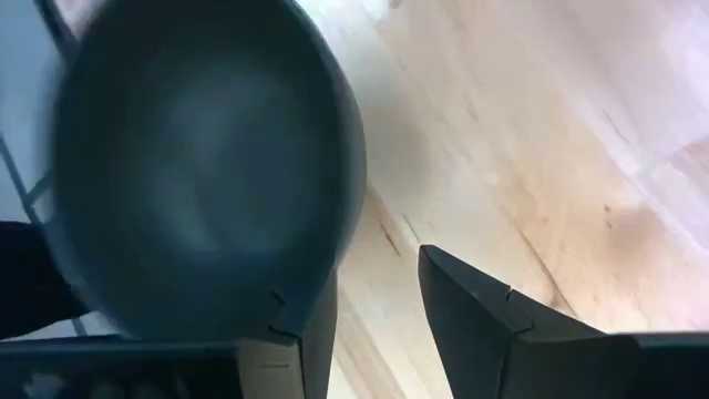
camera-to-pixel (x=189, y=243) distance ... 16.3 cm.
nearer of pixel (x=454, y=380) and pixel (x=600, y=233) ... Pixel (x=454, y=380).
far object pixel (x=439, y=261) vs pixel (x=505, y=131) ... Pixel (x=505, y=131).
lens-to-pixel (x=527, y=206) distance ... 15.3 cm.
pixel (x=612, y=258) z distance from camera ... 14.2 cm.
